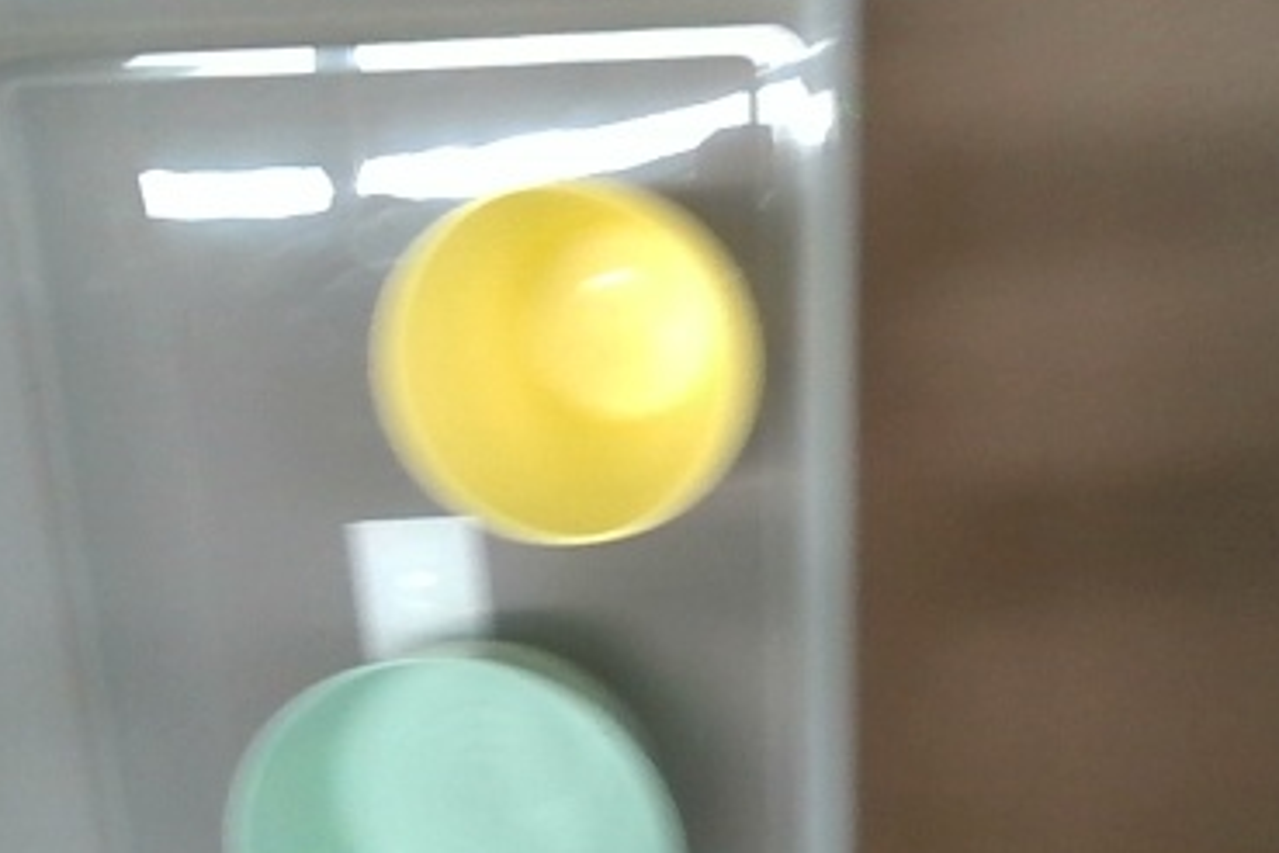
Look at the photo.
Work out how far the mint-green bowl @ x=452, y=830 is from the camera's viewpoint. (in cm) Approximately 40.3 cm.
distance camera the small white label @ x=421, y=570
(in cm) Roughly 38.6 cm from the viewpoint.
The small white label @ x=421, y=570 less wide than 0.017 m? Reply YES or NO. NO
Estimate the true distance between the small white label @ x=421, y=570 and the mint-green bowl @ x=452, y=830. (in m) I'd say 0.081 m.
